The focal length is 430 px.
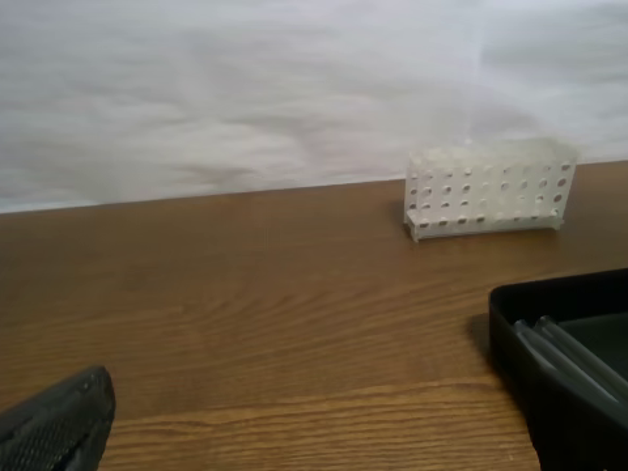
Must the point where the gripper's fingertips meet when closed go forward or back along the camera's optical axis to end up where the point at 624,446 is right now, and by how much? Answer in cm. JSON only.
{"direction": "back", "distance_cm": 3.1}

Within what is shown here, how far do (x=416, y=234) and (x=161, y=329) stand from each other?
29.0cm

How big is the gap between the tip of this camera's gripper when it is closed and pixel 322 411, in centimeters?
22.1

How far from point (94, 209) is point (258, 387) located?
1.418 feet

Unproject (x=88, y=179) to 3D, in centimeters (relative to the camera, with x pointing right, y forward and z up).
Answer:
(-32.5, 61.0, 8.0)

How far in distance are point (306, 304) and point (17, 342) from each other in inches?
10.35

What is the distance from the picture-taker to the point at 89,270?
1.569ft

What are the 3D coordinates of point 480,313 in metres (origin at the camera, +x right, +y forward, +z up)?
(0.150, 0.378, -0.070)

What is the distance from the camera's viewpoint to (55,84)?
1.794ft

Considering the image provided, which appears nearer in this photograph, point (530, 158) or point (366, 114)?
point (530, 158)

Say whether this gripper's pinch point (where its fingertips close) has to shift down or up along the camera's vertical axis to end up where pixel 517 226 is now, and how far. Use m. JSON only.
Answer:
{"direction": "up", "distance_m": 0.046}

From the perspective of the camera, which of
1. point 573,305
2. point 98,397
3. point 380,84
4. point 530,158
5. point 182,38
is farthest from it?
point 380,84

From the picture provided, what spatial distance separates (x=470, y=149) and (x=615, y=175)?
309mm

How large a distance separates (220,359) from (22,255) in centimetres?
33.1

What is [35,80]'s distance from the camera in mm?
543

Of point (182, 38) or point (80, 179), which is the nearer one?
point (182, 38)

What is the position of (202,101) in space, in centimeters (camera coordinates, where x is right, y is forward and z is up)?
(-15.0, 57.2, 18.0)

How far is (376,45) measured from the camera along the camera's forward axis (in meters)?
0.56

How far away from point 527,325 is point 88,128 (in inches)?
22.81

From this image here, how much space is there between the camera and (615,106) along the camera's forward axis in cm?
62.6

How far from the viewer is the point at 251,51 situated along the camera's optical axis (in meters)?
0.55

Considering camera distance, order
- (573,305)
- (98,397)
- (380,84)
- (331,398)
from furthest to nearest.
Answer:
(380,84), (573,305), (331,398), (98,397)

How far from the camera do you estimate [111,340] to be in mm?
376

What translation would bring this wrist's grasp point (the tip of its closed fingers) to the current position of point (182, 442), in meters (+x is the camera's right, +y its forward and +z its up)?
(-0.089, 0.188, -0.104)

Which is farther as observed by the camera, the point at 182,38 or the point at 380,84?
the point at 380,84

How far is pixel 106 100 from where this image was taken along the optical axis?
1.840 feet

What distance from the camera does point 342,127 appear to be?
604 millimetres
